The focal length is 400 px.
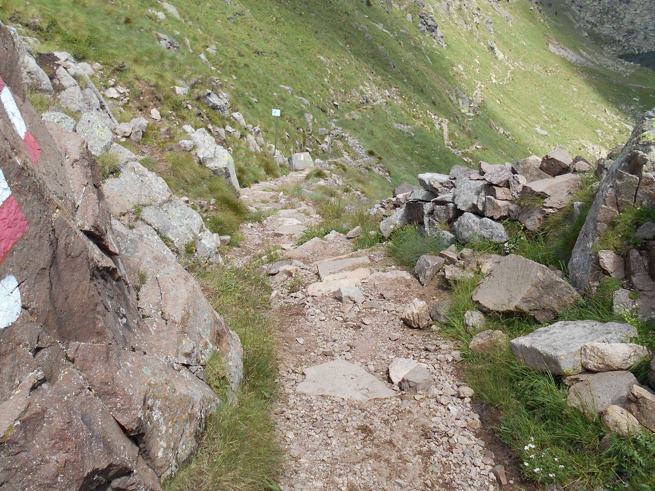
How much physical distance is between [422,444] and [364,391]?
974mm

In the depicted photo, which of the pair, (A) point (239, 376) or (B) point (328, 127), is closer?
(A) point (239, 376)

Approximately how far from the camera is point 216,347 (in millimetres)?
4287

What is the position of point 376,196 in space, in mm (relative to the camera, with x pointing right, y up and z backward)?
(2342, 2354, -19047)

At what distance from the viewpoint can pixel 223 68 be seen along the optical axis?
2328cm

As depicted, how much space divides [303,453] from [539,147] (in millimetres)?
58421

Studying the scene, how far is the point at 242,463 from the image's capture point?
11.0 ft

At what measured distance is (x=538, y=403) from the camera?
13.0 ft

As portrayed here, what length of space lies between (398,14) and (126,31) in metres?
54.3

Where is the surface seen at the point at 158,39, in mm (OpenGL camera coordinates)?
(-7997, 9760, -18991)

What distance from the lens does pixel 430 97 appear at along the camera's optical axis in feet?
156

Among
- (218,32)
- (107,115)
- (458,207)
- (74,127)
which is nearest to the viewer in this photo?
(74,127)

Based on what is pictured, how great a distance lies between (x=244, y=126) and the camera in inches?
761

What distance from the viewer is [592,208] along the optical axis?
5.48 m

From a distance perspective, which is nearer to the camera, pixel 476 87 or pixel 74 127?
pixel 74 127

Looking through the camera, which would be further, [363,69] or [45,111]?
[363,69]

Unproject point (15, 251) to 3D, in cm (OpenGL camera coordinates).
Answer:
(-189, -4, -244)

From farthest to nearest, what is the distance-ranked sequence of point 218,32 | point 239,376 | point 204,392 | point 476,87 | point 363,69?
point 476,87, point 363,69, point 218,32, point 239,376, point 204,392

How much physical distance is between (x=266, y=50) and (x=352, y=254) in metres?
26.4

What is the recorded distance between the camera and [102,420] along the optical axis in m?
2.62

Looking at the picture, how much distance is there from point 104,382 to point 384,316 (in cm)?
439

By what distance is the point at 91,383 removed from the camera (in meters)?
2.71

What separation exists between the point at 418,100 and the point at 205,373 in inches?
1773
